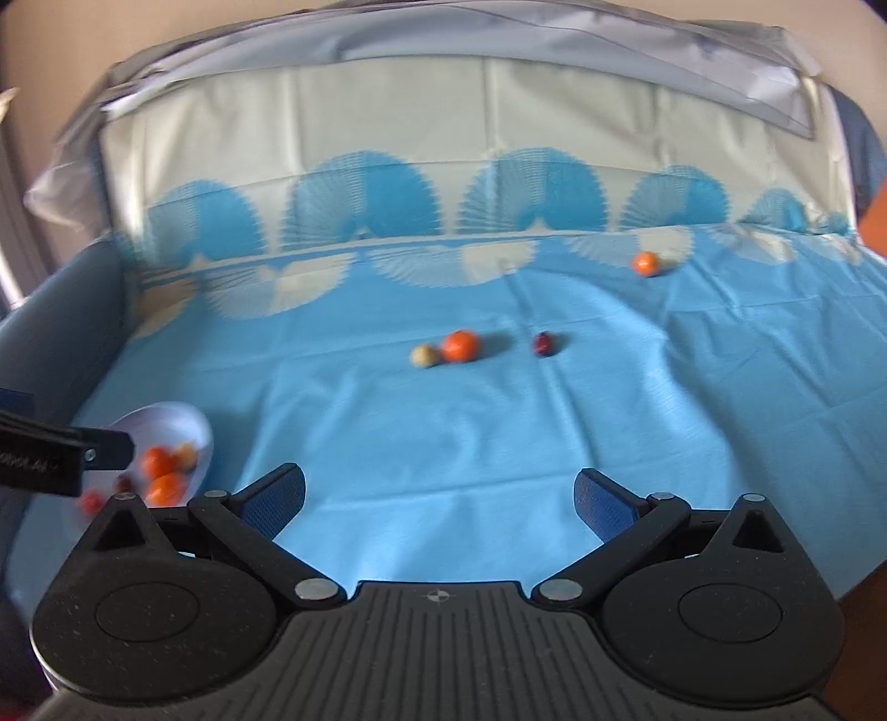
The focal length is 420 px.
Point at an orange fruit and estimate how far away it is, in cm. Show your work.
Position in the image: (460, 346)
Edge pixels: (441, 346), (480, 346)
Apparent size = 480 − 441 = 39 px
Real size ≈ 4.3 cm
Distance from the camera = focal length × real size ÷ apparent size = 420 × 4.3 ÷ 39 = 46.3 cm
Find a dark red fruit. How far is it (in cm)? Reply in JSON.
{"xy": [543, 344], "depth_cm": 43.7}
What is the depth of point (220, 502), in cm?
8.5
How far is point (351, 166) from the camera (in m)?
0.590
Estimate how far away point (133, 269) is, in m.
0.589
